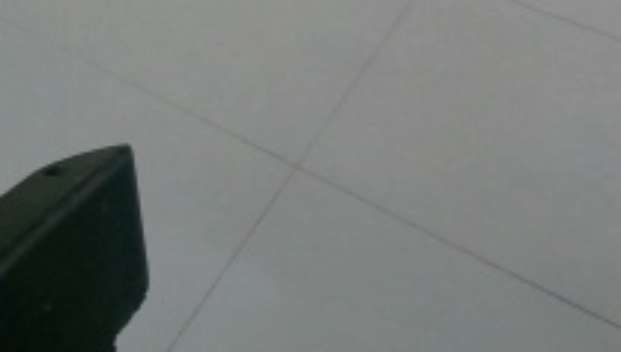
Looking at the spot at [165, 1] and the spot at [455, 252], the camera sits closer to the spot at [455, 252].
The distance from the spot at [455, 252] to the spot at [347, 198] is 0.04 metres.
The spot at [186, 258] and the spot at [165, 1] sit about 0.11 metres from each other.
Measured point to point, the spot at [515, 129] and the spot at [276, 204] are 0.08 metres apart.
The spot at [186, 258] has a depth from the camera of 0.21 metres.
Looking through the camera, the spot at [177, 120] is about 0.23 metres away.
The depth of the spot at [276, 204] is 0.21 metres.
